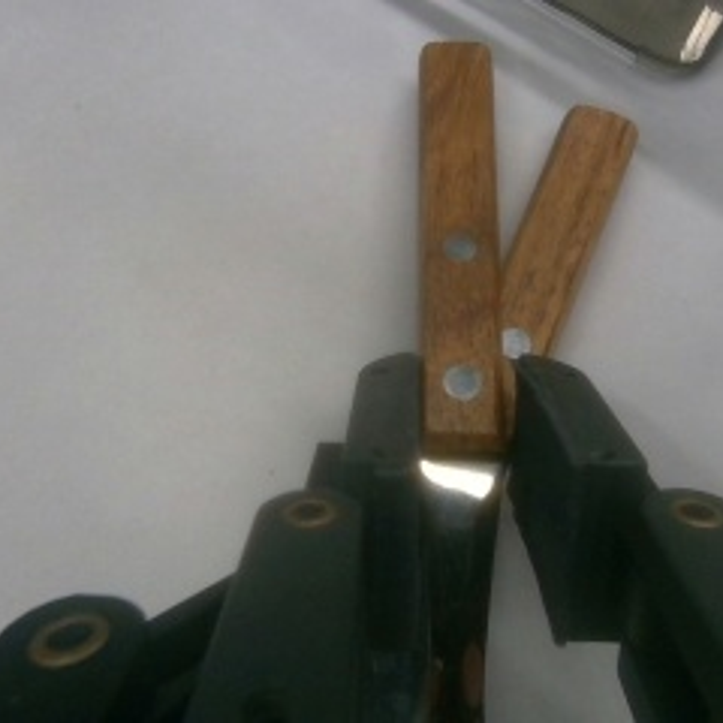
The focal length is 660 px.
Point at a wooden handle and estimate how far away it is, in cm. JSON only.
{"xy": [456, 76], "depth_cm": 11.7}
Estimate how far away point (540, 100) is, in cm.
15.4
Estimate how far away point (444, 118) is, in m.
0.11
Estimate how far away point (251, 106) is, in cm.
15.2
